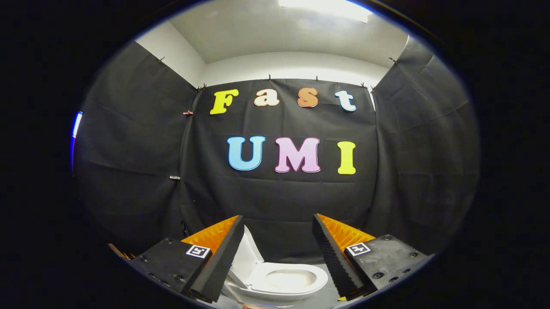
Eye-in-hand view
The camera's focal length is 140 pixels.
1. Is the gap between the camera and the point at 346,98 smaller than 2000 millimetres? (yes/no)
Yes.
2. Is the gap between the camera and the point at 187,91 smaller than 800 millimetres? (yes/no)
No.
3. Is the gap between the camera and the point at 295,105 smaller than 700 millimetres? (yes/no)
No.
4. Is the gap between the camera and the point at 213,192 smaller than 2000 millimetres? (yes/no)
Yes.
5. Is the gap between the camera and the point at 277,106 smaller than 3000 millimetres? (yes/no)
Yes.
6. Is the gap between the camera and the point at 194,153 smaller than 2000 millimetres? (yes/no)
Yes.
